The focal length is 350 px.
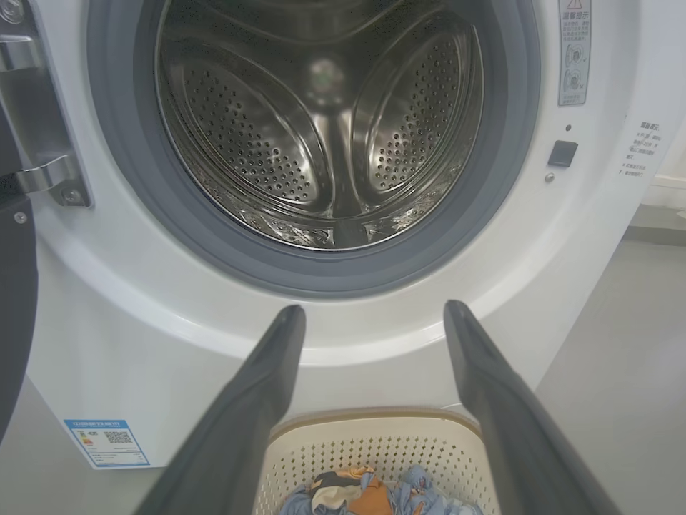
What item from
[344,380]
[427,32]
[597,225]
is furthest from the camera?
[427,32]

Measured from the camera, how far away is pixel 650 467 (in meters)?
0.497

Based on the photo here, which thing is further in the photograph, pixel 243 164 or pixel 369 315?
pixel 243 164

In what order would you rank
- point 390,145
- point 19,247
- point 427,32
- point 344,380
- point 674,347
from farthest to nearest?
point 674,347, point 390,145, point 427,32, point 344,380, point 19,247

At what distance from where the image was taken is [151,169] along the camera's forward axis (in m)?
0.285

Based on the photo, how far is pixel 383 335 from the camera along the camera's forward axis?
387 millimetres

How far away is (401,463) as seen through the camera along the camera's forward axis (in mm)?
461

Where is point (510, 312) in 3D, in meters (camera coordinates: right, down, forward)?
(0.183, 0.060, 0.360)

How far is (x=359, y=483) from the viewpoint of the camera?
1.408 feet

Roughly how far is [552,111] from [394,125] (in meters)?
0.359

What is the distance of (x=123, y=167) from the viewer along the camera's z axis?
0.282 metres

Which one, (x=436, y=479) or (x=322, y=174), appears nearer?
(x=436, y=479)

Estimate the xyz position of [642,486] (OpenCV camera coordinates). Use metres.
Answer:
(0.479, 0.367, 0.472)

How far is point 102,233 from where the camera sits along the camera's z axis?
309 millimetres

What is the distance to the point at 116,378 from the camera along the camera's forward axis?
37.2 centimetres

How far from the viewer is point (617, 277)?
100.9 centimetres

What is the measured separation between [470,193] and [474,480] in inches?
13.90

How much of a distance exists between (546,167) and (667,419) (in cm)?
65.8

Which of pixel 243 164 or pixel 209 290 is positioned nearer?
pixel 209 290

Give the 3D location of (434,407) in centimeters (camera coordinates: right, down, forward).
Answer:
(12.1, 19.8, 44.0)

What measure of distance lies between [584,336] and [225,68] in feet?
3.015

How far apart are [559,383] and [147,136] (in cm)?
76.6

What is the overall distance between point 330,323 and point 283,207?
348 millimetres
